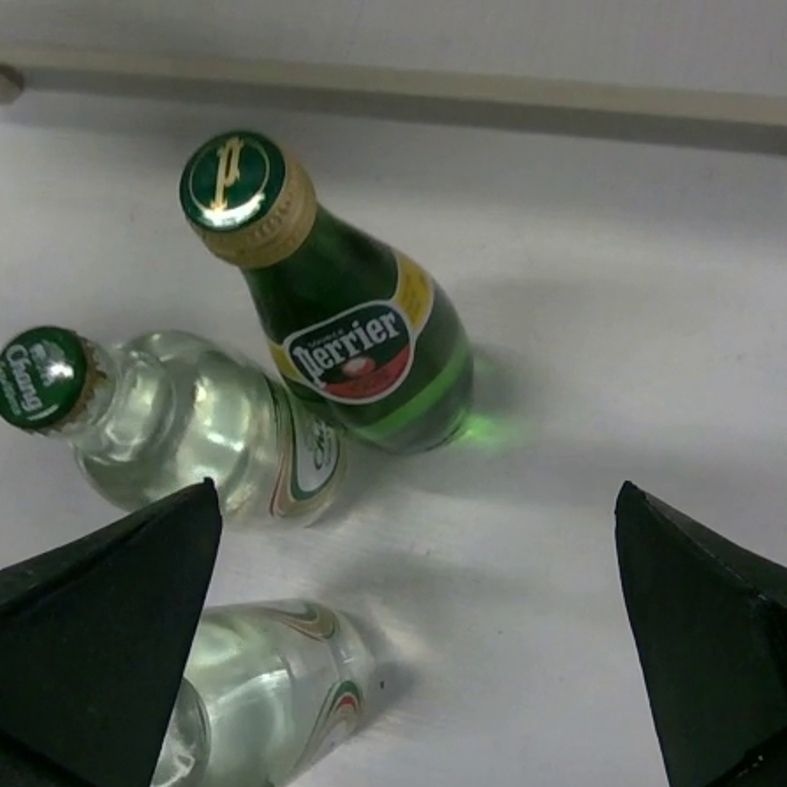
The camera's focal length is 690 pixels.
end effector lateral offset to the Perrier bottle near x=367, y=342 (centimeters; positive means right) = -1.6
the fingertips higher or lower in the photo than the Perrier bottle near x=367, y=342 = lower
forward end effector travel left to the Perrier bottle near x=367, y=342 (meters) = 0.066
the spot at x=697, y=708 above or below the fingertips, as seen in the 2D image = below
